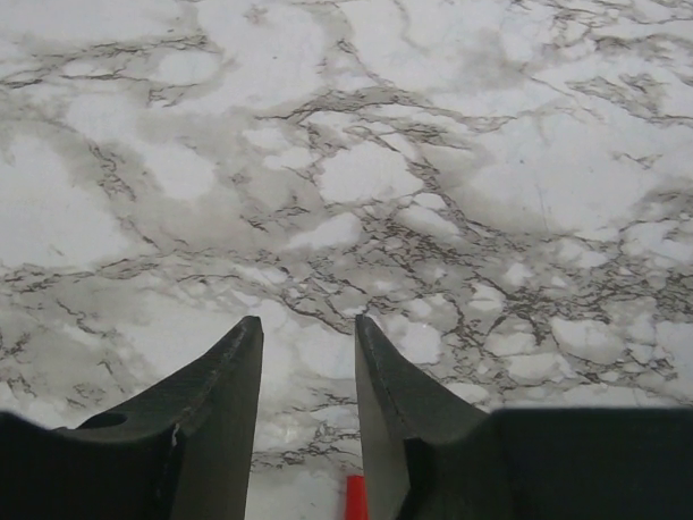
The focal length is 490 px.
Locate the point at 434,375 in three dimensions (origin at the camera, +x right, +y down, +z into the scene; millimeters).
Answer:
(43, 56, 238)

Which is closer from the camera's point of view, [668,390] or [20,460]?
[20,460]

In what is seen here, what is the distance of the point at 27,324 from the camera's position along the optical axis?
0.722 ft

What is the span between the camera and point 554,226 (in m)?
0.281

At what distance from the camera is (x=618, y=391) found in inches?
9.78

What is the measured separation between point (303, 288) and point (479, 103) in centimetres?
16.5

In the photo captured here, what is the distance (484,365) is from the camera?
24.4cm

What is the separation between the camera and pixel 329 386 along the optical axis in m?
0.229

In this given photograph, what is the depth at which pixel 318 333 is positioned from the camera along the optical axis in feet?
0.781

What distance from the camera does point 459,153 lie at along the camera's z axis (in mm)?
292

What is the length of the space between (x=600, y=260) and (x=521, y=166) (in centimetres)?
7.0

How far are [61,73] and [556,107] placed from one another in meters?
0.300

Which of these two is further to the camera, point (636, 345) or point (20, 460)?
point (636, 345)

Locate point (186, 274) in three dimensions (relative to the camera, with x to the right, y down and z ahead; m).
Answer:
(-0.079, 0.007, 0.240)

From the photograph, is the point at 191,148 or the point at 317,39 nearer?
the point at 191,148

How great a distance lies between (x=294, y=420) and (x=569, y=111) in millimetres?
254

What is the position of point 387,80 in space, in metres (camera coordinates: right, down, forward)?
(0.025, -0.111, 0.306)

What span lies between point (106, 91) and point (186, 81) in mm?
45

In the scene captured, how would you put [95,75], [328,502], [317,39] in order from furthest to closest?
[317,39] → [95,75] → [328,502]

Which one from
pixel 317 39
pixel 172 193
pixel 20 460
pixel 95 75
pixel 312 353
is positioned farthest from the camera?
pixel 317 39

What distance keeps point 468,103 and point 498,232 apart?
0.088 metres

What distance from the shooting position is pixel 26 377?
21.1 cm

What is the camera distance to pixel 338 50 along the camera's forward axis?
12.22 inches
